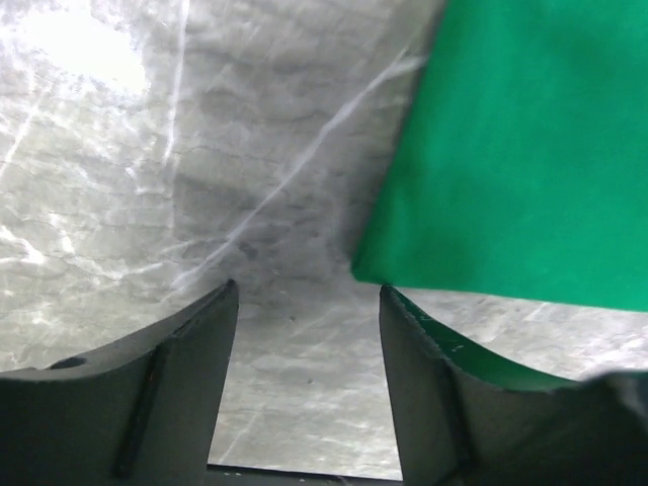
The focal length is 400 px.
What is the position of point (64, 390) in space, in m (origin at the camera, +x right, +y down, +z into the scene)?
(-0.035, 0.019, 0.053)

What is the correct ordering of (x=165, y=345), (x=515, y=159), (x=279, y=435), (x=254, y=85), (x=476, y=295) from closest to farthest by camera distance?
(x=165, y=345) < (x=254, y=85) < (x=515, y=159) < (x=476, y=295) < (x=279, y=435)

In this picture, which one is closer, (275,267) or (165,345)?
(165,345)

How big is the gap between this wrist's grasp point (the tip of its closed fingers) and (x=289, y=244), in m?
0.02

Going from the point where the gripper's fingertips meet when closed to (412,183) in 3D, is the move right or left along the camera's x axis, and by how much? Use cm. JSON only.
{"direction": "right", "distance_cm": 3.6}

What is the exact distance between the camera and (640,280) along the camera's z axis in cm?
17.0

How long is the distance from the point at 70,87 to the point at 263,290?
89mm

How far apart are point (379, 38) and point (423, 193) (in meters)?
0.05

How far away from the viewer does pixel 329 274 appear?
0.506 ft

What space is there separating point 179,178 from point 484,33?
98 millimetres

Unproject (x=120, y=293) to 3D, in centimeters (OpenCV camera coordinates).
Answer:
(-7.4, 1.7, 14.5)

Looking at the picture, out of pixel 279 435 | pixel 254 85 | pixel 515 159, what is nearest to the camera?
pixel 254 85

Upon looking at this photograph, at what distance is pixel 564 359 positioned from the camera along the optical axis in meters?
0.21

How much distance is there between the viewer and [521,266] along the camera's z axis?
161 mm

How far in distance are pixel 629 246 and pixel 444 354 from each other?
126mm

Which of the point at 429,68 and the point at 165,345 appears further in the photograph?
the point at 429,68

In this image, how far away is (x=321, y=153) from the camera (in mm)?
126

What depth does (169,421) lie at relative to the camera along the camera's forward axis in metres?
0.09

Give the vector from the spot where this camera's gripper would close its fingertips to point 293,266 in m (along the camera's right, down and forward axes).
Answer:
(-0.005, -0.010, 0.000)

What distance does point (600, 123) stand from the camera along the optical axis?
12.8 cm

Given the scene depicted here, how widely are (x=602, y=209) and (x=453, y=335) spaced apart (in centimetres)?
9.7

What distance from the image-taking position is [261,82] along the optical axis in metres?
0.11

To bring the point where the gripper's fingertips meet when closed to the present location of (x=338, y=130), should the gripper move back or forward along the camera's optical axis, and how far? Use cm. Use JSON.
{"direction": "back", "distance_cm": 2.7}

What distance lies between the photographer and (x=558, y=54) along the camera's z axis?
0.11 meters

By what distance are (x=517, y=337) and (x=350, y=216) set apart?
116mm

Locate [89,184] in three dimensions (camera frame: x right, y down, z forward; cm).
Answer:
(-7.1, -1.9, 12.0)

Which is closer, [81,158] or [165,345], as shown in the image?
[165,345]
